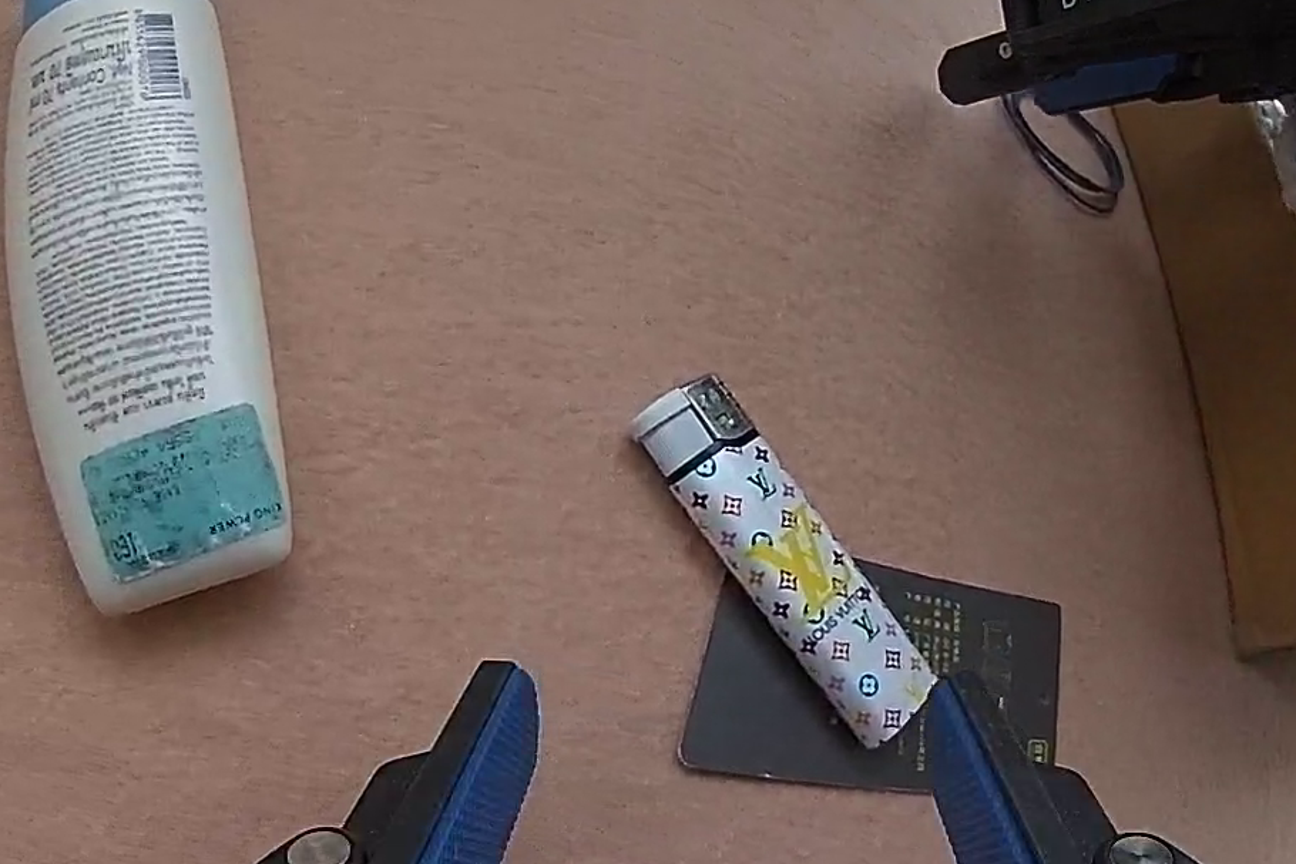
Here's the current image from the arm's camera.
Quick check: width of the patterned lighter seen at 729,484? Give it in millimeters. No need to be exact.
about 21 millimeters
How long would the patterned lighter seen at 729,484 be if I held it up to a ruler? Give it in millimeters. No need to be exact.
about 81 millimeters
What's the depth to the patterned lighter seen at 729,484? Give it in millimeters. No need to be exact.
about 168 millimeters
